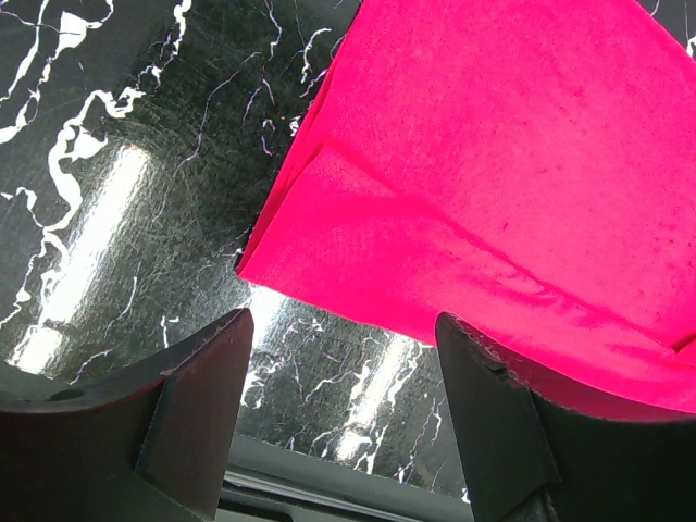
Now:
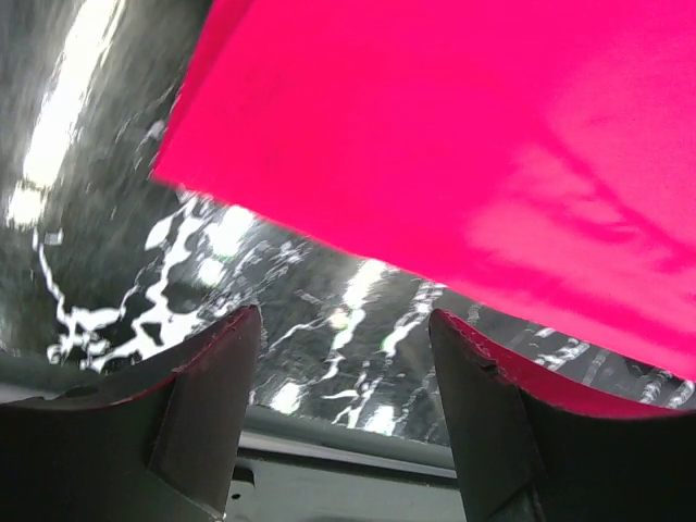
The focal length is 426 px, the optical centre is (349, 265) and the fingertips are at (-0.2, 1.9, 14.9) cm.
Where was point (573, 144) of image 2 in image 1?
[495, 242]
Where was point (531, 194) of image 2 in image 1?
[472, 276]
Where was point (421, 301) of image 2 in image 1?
[409, 359]
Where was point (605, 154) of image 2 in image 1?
[516, 247]
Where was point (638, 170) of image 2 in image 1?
[543, 256]
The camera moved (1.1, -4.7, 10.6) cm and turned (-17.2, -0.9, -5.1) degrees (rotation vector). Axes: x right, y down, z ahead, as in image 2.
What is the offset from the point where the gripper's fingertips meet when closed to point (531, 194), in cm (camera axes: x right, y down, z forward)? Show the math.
Same point in image 1: (472, 276)
Lens distortion: small
With the camera's turn undone = (472, 276) rotated by (17.2, 0.9, 5.1) degrees = (488, 157)
Shift in x = 488 - 531 = -43 px
Pixels from centre = 488 - 349 = 139 px
Depth = (focal length * move right - pixels from centre * move ahead) / shift = (426 * 1.1 - 139 * 10.6) / (-43) = (468.6 - 1473.4) / (-43) = -1004.8 / (-43) = 23.4 cm
Right of the camera = (x - centre x) * depth / focal length = (531 - 349) * 23.4 / 426 = 10.0 cm
Down from the camera = (y - centre y) * depth / focal length = (194 - 265) * 23.4 / 426 = -3.9 cm
Offset = (right, down, depth) - fingertips = (10.0, -3.9, 23.4) - (-0.2, 1.9, 14.9) = (10.2, -5.8, 8.5) cm
Would the fingertips close on that exact spot? no
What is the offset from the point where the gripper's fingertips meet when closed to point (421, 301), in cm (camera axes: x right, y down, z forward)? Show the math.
Same point in image 1: (409, 359)
Lens distortion: small
With the camera's turn undone = (409, 359) rotated by (17.2, 0.9, 5.1) degrees = (412, 235)
Shift in y = 235 - 301 = -66 px
Pixels from centre = 235 - 265 = -30 px
Depth = (focal length * move down - pixels from centre * move ahead) / shift = (426 * (-4.7) - (-30) * 10.6) / (-66) = (-2002.2 - (-318)) / (-66) = -1684.2 / (-66) = 25.5 cm
Right of the camera = (x - centre x) * depth / focal length = (421 - 349) * 25.5 / 426 = 4.3 cm
Down from the camera = (y - centre y) * depth / focal length = (301 - 265) * 25.5 / 426 = 2.2 cm
Offset = (right, down, depth) - fingertips = (4.3, 2.2, 25.5) - (-0.2, 1.9, 14.9) = (4.5, 0.3, 10.6) cm
Would the fingertips close on that exact spot? no
